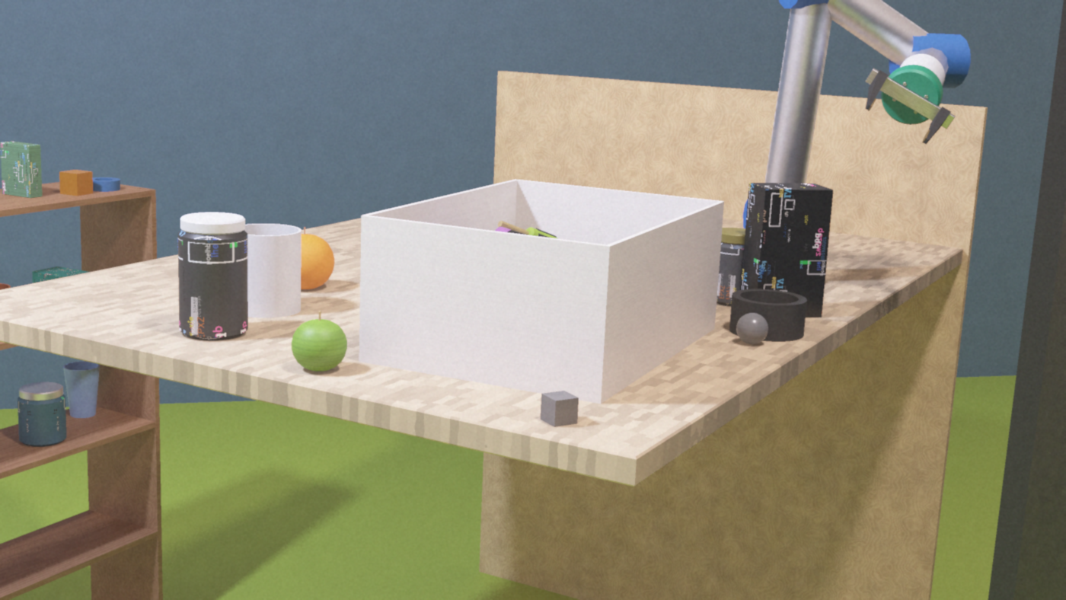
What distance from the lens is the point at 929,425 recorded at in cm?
258.8

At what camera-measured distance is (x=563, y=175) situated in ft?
9.449

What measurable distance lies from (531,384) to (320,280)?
1.750 ft

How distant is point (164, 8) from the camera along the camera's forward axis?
4051 millimetres

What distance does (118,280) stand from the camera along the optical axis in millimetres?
1923

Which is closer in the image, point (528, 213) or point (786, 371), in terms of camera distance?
point (786, 371)

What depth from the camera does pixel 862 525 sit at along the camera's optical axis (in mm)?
2688

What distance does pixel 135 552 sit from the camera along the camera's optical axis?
275.6 cm

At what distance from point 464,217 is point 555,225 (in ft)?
0.551

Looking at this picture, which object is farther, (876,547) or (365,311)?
(876,547)

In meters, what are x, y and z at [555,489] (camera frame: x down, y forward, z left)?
(0.422, 3.025, -0.050)

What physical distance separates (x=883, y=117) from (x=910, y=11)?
7.640 feet

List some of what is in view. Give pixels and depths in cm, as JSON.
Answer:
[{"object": "jar", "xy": [213, 276], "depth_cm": 160.1}]

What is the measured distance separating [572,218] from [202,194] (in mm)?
2595

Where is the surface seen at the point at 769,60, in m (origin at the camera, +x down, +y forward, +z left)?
(-0.808, 4.579, -0.798)

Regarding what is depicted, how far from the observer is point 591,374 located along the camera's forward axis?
1438mm

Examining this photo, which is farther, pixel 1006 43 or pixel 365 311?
pixel 1006 43

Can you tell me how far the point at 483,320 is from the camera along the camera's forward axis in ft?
4.862
